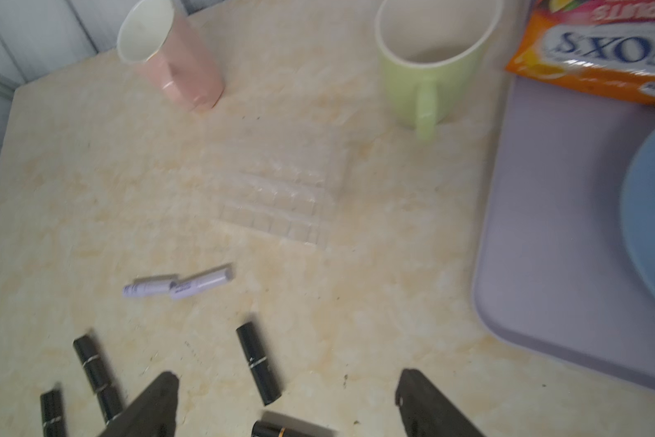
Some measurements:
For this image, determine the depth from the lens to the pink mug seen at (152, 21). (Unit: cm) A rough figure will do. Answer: 33
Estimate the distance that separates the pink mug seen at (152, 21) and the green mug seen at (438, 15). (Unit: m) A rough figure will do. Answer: 0.31
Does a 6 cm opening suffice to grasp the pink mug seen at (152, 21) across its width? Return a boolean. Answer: False
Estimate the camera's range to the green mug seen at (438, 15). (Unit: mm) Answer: 233
